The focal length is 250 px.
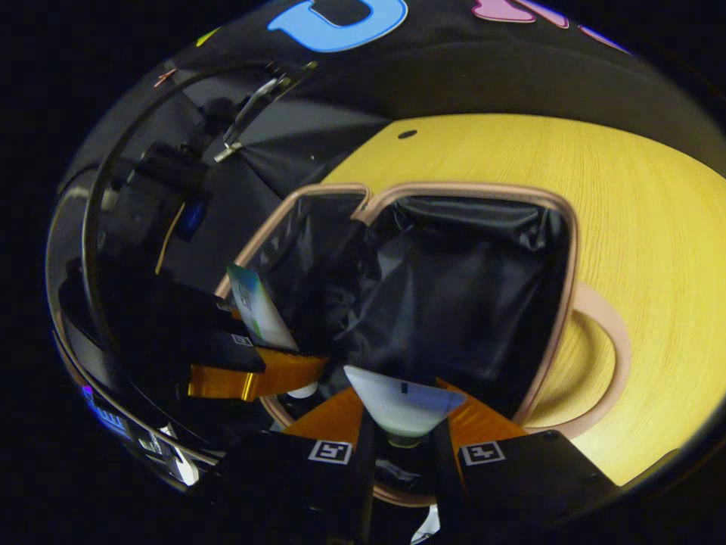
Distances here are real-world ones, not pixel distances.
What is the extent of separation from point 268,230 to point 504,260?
1.302ft

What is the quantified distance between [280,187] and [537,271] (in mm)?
739

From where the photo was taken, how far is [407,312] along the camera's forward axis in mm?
246

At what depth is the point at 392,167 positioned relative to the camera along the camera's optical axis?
458 mm

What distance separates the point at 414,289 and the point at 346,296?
8.8cm

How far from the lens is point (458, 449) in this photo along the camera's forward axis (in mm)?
54

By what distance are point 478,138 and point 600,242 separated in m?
0.34

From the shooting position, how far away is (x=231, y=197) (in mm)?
643

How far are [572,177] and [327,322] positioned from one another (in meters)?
0.42

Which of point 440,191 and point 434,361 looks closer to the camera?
point 434,361

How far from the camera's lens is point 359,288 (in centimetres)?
30.1

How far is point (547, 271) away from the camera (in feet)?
0.55

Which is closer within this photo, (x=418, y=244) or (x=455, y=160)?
(x=418, y=244)

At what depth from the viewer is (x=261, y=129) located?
1.720ft

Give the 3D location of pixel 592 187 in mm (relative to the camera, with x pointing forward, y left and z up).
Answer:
(202, -317, 147)

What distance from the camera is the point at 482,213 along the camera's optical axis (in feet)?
0.70

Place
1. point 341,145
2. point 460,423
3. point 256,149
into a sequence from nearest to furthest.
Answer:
point 460,423
point 256,149
point 341,145

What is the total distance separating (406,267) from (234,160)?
61.5 cm

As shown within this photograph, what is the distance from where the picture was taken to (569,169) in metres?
0.24

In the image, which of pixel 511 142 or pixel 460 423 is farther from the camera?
pixel 511 142

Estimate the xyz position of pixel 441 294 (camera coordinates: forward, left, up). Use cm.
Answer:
(23.2, -7.8, -2.5)

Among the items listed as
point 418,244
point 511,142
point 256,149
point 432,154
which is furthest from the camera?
point 256,149

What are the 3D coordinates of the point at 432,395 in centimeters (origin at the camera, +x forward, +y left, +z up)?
(8.0, -2.5, -5.4)
